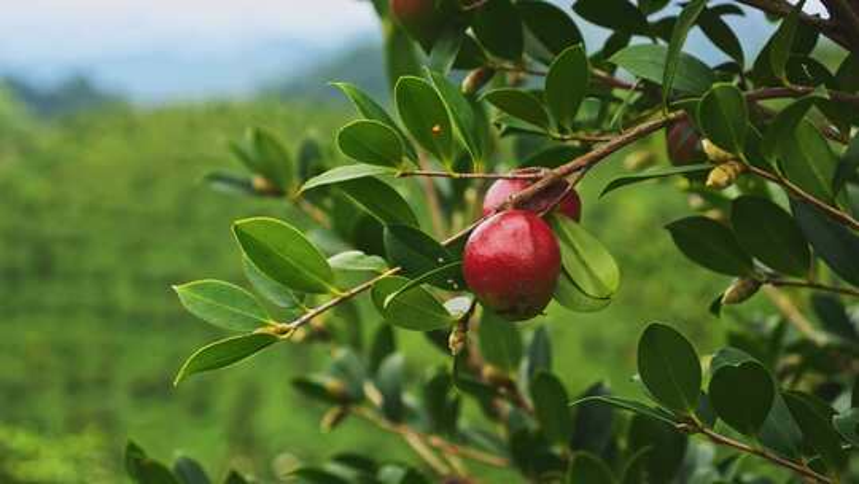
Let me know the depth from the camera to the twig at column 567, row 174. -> around 73.5 cm
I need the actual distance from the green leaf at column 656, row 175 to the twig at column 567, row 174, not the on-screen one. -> around 3.6 cm
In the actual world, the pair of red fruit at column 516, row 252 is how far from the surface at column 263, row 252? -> around 12.7 cm
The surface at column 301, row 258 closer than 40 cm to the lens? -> no
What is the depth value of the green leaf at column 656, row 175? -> around 73.7 cm
